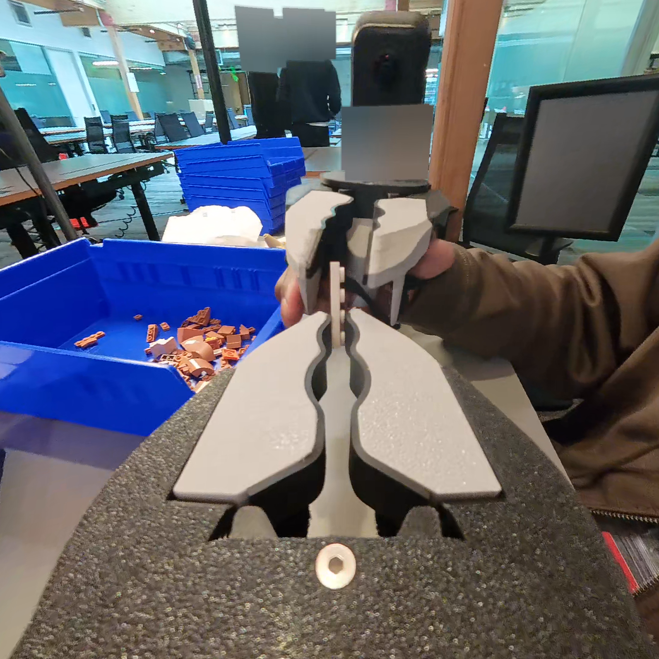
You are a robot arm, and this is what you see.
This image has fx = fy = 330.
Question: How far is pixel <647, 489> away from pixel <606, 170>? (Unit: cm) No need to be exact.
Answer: My estimate is 76cm.

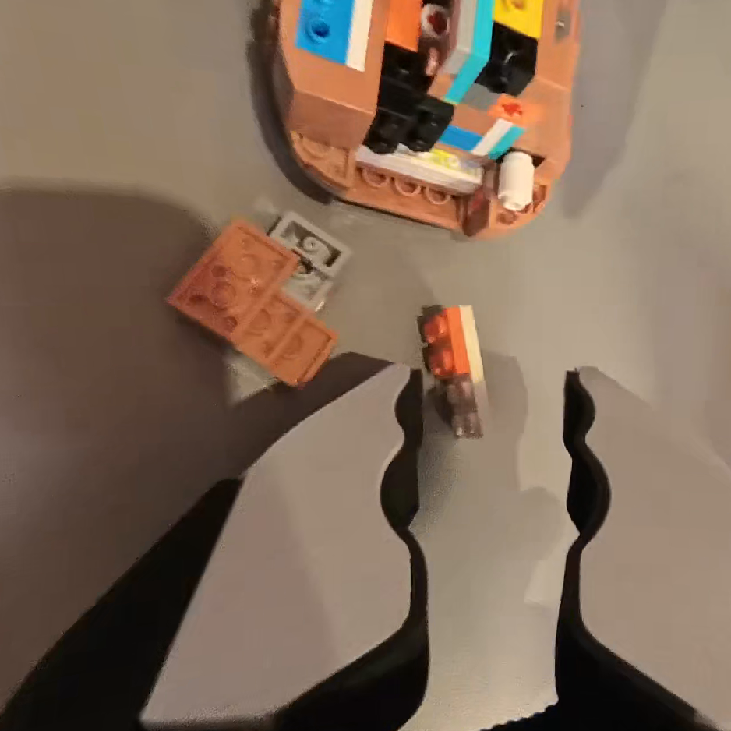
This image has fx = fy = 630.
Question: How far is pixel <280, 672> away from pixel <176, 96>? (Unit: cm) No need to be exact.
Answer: My estimate is 13cm.

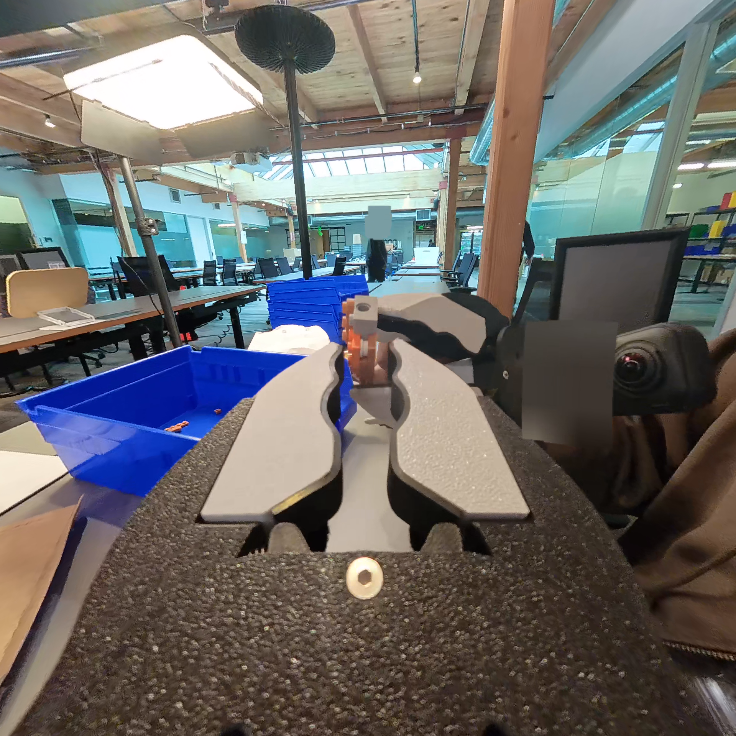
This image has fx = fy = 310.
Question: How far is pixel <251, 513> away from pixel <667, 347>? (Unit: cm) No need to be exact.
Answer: My estimate is 20cm.

